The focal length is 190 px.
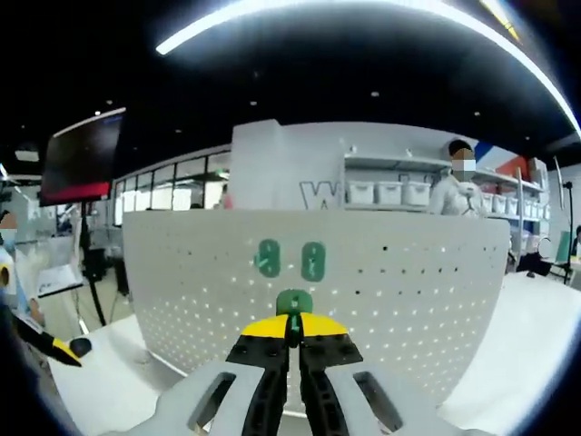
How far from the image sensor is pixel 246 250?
22.7cm

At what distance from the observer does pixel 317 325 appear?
0.297ft

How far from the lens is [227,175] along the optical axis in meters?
3.464

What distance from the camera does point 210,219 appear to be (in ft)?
0.783

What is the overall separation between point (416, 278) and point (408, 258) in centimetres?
2.7

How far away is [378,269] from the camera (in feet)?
0.631

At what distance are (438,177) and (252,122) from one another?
2958 millimetres

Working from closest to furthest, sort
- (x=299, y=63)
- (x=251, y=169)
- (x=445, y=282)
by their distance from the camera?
(x=445, y=282)
(x=299, y=63)
(x=251, y=169)

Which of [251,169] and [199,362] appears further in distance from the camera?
[251,169]

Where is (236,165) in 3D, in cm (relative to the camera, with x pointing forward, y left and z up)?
(272.7, 87.1, 89.2)

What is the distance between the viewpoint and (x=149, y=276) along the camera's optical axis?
284 mm

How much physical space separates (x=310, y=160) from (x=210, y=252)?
2.586 m

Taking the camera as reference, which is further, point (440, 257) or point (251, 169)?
point (251, 169)

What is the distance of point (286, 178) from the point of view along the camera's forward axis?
8.923 ft

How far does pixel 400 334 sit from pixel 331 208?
247.6cm

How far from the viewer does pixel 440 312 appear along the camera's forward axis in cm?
17.3

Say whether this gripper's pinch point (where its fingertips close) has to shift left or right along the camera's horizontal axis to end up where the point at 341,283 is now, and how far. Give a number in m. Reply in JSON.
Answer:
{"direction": "right", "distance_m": 0.042}

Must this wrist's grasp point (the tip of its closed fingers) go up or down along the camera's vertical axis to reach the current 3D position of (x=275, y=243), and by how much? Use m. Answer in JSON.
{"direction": "up", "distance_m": 0.034}

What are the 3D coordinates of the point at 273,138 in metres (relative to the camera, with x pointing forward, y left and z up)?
(2.625, 0.300, 1.270)

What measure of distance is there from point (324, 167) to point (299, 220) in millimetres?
2527

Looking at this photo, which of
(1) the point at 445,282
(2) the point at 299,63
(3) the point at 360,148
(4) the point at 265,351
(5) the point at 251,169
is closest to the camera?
(4) the point at 265,351

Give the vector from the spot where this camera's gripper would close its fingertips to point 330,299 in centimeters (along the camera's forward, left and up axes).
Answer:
(7.8, -3.1, -3.0)

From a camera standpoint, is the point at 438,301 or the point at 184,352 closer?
the point at 438,301

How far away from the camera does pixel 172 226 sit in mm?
258

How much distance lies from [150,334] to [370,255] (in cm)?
49.7

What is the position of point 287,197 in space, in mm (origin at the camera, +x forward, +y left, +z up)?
(2730, 97, 388)

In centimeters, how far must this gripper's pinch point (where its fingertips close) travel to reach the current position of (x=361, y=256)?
9.4
